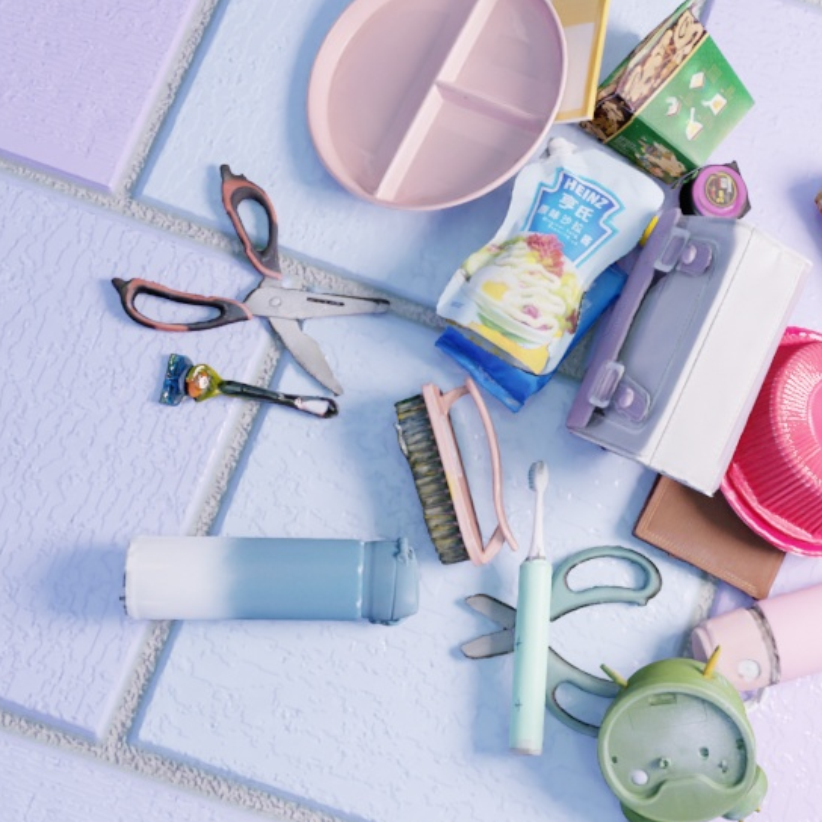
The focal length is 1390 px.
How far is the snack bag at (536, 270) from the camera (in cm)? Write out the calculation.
Opposite edges: (622, 158), (492, 350)
Actual size across the line of sight ≈ 18.4 cm
Apparent size = √((622 - 492)² + (350 - 158)²) = 232 px
Depth = focal length · actual size / apparent size = 1390 · 18.4 / 232 = 110.2 cm
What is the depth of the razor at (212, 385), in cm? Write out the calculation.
Opposite edges: (160, 391), (338, 406)
Actual size across the line of sight ≈ 14.3 cm
Apparent size = √((338 - 160)² + (406 - 391)²) = 179 px
Depth = focal length · actual size / apparent size = 1390 · 14.3 / 179 = 111.0 cm
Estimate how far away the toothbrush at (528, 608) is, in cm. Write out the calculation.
Opposite edges: (541, 462), (524, 755)
Actual size across the line of sight ≈ 22.6 cm
Apparent size = √((541 - 524)² + (755 - 462)²) = 293 px
Depth = focal length · actual size / apparent size = 1390 · 22.6 / 293 = 107.2 cm
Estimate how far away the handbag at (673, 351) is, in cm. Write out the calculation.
Opposite edges: (739, 221), (635, 462)
Actual size across the line of sight ≈ 20.5 cm
Apparent size = √((739 - 635)² + (462 - 221)²) = 262 px
Depth = focal length · actual size / apparent size = 1390 · 20.5 / 262 = 108.8 cm
